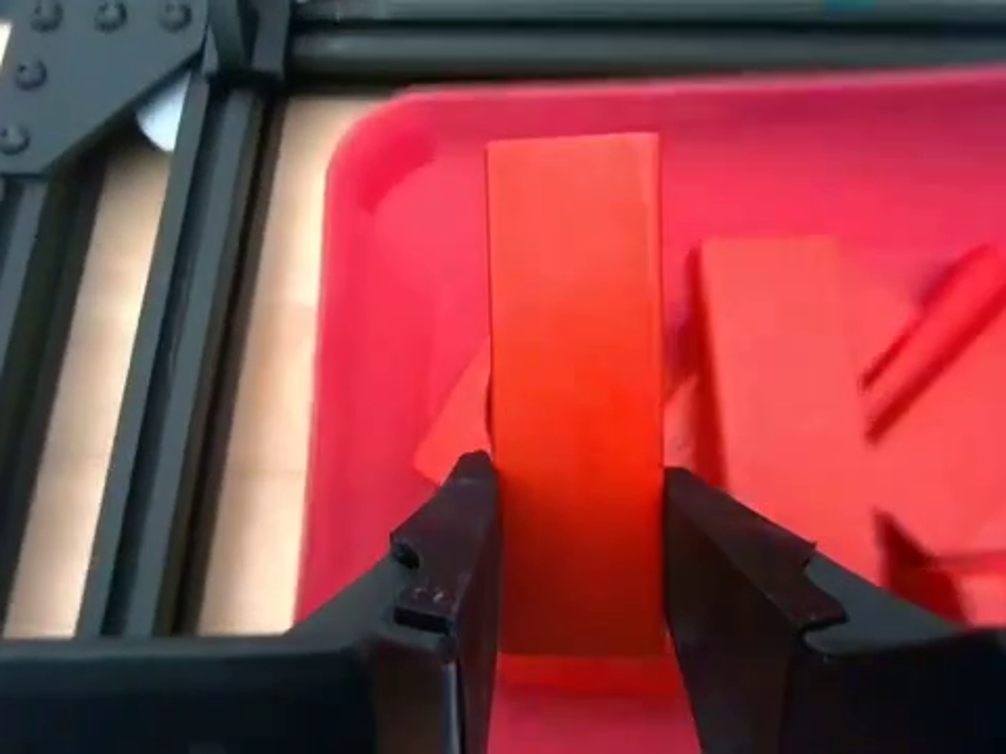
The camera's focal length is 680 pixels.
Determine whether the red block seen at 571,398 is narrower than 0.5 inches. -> No.
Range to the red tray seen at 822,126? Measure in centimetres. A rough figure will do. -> 13
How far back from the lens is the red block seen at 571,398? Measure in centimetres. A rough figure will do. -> 9
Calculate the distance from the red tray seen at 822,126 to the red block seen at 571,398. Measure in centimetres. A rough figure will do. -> 8
